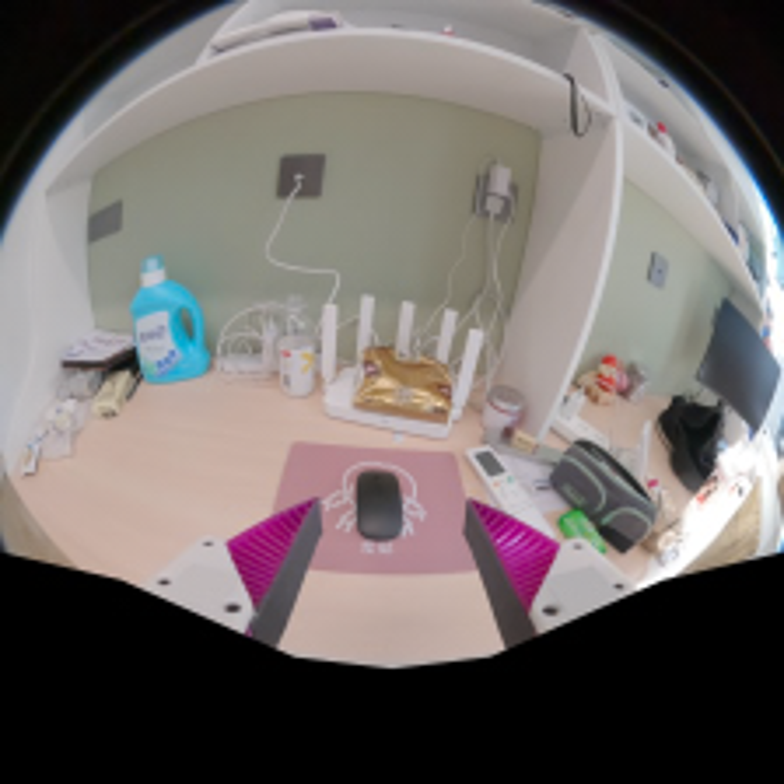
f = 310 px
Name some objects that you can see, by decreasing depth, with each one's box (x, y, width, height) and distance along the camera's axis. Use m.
1. white wifi router: [322, 294, 161, 144], 0.551 m
2. white cylindrical container: [483, 385, 42, 56], 0.509 m
3. white cylindrical container: [276, 336, 39, 60], 0.505 m
4. blue detergent bottle: [130, 256, 80, 129], 0.504 m
5. gold foil package: [354, 346, 98, 78], 0.484 m
6. pink mouse pad: [276, 444, 200, 130], 0.417 m
7. white remote control: [466, 444, 90, 95], 0.408 m
8. black bag: [550, 441, 108, 112], 0.361 m
9. green plastic object: [560, 508, 46, 45], 0.351 m
10. black computer mouse: [357, 469, 45, 70], 0.342 m

